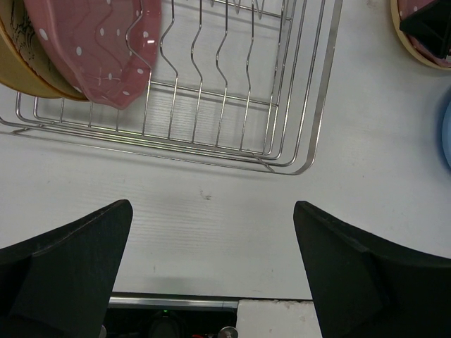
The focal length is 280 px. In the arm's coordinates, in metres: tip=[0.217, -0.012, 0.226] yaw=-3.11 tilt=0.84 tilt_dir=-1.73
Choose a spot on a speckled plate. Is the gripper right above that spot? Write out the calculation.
Speckled plate: at (102, 77)
Spot straight below the gripper: (185, 176)
Gap right in the picture ≈ -0.079 m
Gap up in the picture ≈ 0.096 m
Picture right, in the arm's axes = (cos(yaw), sin(yaw)) = (cos(-3.11), sin(-3.11)) = (-1.000, -0.032)
Picture up, in the arm's axes = (-sin(yaw), cos(yaw)) = (0.032, -1.000)
Move = gap right × picture right + gap up × picture up = -0.079 × (-1.000, -0.032) + 0.096 × (0.032, -1.000) = (0.082, -0.093) m
Goal = tip + move = (0.217, -0.012) + (0.082, -0.093) = (0.299, -0.105) m
Length of the move = √(0.082² + (-0.093)²) = 0.124 m
Lined up (within 0.02 m)? 0.124 ≥ 0.02, so no
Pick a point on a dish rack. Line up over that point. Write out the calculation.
Dish rack: at (234, 98)
Spot straight below the gripper: (185, 176)
Gap right in the picture ≈ 0.064 m
Gap up in the picture ≈ 0.102 m
Picture right, in the arm's axes = (cos(yaw), sin(yaw)) = (cos(-3.11), sin(-3.11)) = (-1.000, -0.032)
Picture up, in the arm's axes = (-sin(yaw), cos(yaw)) = (0.032, -1.000)
Move = gap right × picture right + gap up × picture up = 0.064 × (-1.000, -0.032) + 0.102 × (0.032, -1.000) = (-0.061, -0.104) m
Goal = tip + move = (0.217, -0.012) + (-0.061, -0.104) = (0.156, -0.116) m
Length of the move = √((-0.061)² + (-0.104)²) = 0.121 m
Lined up before moving (within 0.02 m)? 0.121 ≥ 0.02, so no
